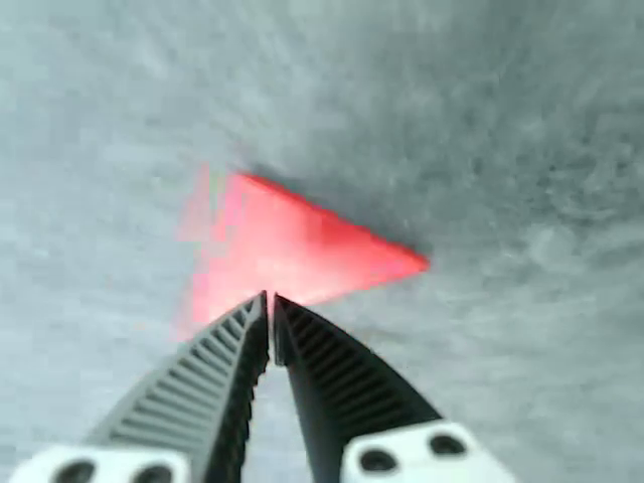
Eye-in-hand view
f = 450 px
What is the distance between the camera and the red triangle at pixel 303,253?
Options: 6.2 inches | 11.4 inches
6.2 inches
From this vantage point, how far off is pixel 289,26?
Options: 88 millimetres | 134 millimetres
134 millimetres
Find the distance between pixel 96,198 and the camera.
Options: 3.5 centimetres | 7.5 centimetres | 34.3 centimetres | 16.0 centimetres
16.0 centimetres
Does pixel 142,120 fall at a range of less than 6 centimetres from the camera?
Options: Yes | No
No
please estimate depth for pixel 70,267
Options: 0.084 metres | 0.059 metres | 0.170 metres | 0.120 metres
0.170 metres
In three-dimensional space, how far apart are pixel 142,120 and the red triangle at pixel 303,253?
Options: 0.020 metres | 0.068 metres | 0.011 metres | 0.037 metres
0.068 metres
